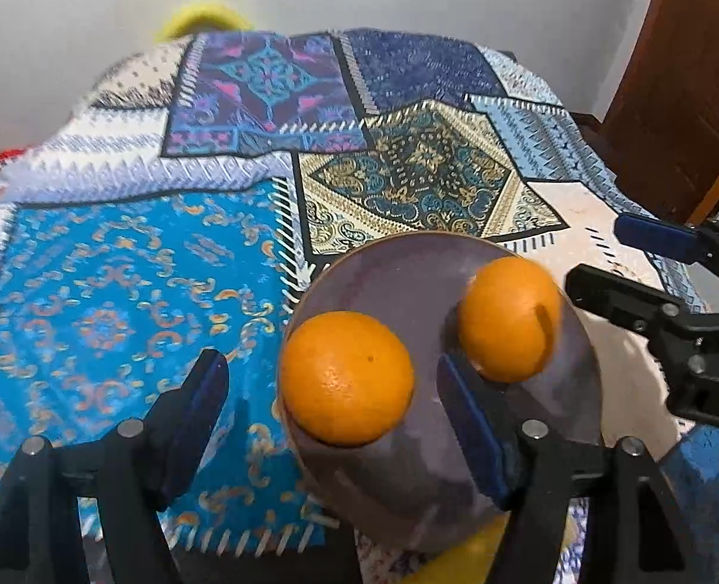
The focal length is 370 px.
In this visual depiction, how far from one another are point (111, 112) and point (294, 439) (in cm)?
34.1

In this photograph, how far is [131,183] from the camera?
0.25 m

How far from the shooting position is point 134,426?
6.8 centimetres

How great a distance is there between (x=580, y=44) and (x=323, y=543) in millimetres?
2063

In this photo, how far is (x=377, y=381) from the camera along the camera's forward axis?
0.491ft

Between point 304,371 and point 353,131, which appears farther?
point 353,131

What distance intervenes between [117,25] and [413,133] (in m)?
1.08

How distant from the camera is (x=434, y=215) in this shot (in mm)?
275

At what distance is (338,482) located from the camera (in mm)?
159

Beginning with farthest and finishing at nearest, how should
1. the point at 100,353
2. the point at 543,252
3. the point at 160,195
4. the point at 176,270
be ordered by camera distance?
the point at 543,252 > the point at 160,195 > the point at 176,270 > the point at 100,353

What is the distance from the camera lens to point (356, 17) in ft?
3.18

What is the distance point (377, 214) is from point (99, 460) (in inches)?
10.02

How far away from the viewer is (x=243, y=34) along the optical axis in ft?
1.24

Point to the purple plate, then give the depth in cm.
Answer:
(393, 478), 16.8 cm

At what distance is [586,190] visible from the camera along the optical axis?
349 millimetres

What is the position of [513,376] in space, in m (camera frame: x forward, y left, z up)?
(0.174, -0.080, -0.045)

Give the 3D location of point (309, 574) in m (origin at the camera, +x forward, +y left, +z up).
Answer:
(0.135, 0.020, -0.137)

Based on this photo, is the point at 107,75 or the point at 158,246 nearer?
the point at 158,246
